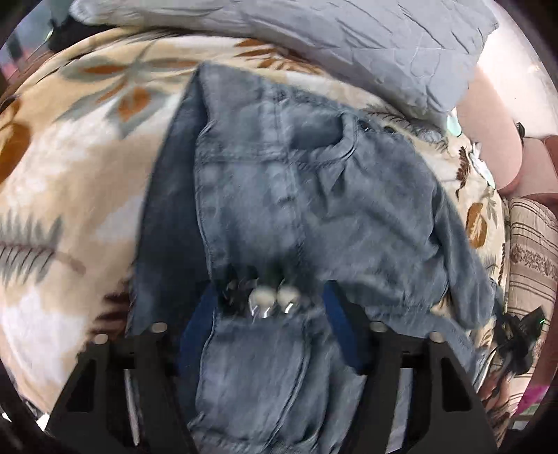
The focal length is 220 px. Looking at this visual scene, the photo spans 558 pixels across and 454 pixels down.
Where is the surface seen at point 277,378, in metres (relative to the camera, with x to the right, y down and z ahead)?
(0.005, 0.091, 0.110)

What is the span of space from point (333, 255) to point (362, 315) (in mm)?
67

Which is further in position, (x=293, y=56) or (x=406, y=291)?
(x=293, y=56)

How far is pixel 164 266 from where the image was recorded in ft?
0.38

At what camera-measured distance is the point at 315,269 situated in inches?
5.45

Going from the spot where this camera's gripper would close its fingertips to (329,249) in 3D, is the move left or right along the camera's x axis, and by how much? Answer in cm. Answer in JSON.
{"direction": "right", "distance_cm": 4.2}

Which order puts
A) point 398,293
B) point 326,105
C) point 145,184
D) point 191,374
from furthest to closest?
point 326,105 > point 398,293 > point 145,184 > point 191,374

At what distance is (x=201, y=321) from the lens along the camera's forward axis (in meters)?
0.09

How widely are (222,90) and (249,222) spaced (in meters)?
0.10

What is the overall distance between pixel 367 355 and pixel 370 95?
28.2 cm

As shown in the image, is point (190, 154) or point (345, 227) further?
point (345, 227)

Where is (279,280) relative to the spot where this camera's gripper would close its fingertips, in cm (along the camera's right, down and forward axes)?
(0.6, -0.5, -0.5)

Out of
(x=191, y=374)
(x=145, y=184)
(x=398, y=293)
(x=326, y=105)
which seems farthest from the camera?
(x=326, y=105)

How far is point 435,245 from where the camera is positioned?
0.19 m

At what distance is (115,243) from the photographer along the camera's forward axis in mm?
115

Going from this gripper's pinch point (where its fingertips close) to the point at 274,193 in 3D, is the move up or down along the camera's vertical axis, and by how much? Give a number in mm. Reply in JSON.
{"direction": "up", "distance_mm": 58}

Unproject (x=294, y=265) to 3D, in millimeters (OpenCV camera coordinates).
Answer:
(16, 23, 133)

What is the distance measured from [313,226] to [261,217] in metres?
0.04

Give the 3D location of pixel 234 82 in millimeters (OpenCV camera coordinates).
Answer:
(-27, -116, 140)

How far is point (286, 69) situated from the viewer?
0.18m

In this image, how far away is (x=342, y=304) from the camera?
90mm

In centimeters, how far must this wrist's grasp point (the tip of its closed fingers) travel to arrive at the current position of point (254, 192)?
5.9

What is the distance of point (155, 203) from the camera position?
0.403 ft

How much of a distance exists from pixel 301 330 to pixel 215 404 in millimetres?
74

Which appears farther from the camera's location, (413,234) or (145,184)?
(413,234)

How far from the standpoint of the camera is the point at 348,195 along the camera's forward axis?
0.16m

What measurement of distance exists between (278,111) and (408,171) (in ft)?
0.44
